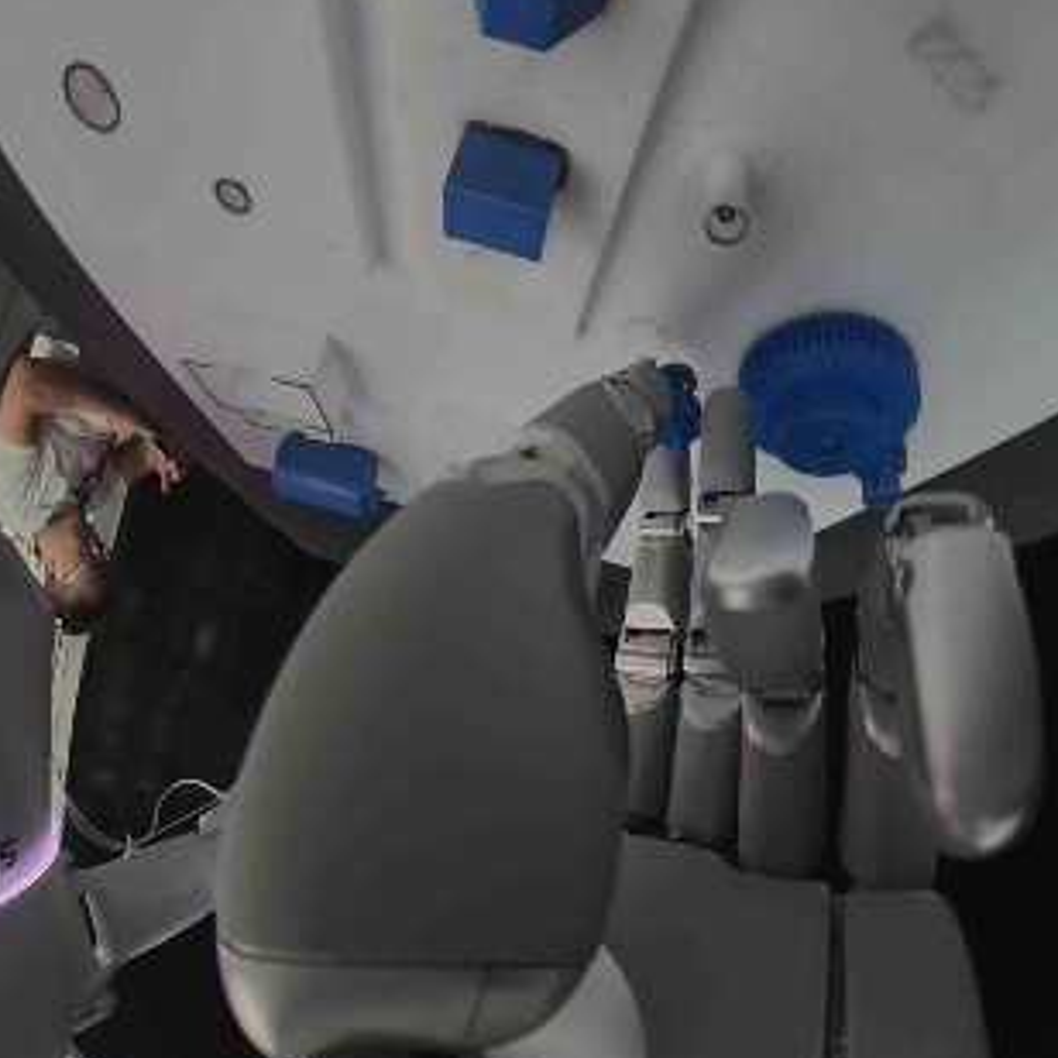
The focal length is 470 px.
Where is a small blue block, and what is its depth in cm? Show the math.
Position in the image: (503, 190)
Edges: (486, 244), (515, 138)
Size in the image = sqrt((515 - 486)^2 + (244 - 138)^2) = 110 px
Actual size ≈ 1.9 cm
Distance from the camera = focal length * actual size / size in the image = 470 * 1.9 / 110 = 8.1 cm
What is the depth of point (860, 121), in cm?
6.6
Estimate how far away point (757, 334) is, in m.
0.126
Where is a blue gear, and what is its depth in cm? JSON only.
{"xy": [829, 389], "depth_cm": 11.8}
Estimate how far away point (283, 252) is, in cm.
11.7
